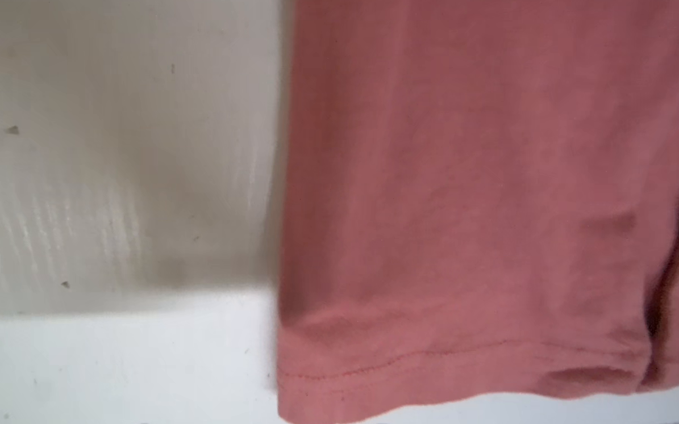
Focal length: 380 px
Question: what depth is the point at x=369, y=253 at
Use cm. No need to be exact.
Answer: 13 centimeters

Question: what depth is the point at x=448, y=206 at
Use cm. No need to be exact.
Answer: 13 centimeters

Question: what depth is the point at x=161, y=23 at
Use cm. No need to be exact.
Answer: 9 centimeters

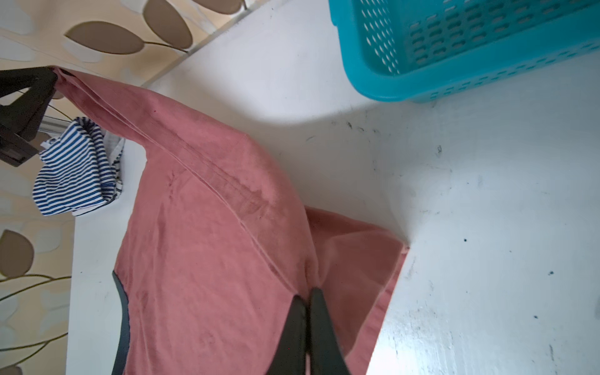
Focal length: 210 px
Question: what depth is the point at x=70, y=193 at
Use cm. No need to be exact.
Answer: 46 centimeters

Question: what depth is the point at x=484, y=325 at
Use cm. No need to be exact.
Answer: 17 centimeters

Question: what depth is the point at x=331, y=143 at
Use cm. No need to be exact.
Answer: 24 centimeters

